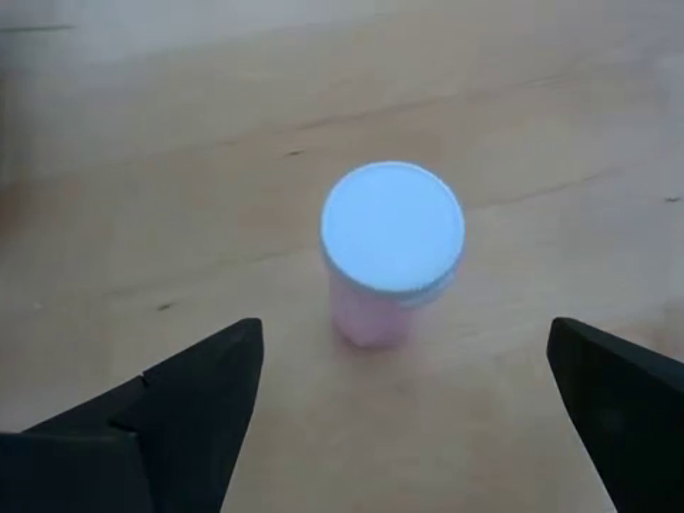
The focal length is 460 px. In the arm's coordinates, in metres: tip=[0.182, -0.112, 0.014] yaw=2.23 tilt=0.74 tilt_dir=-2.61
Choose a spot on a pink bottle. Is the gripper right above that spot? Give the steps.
Pink bottle: at (386, 257)
Going straight down, the gripper lands at: (398, 341)
Gap right in the image ≈ -0.007 m
Gap up in the image ≈ 0.008 m
Image right, in the arm's axes = (cos(yaw), sin(yaw)) = (cos(2.23), sin(2.23)) = (-0.612, 0.790)
Image up, in the arm's axes = (-sin(yaw), cos(yaw)) = (-0.790, -0.612)
Move = gap right × image right + gap up × image up = -0.007 × (-0.612, 0.790) + 0.008 × (-0.790, -0.612) = (-0.002, -0.010) m
New position = tip + move = (0.182, -0.112) + (-0.002, -0.010) = (0.180, -0.122) m
Distance to move = √((-0.002)² + (-0.010)²) = 0.010 m
Lined up (within 0.02 m)? 0.010 < 0.02, so yes
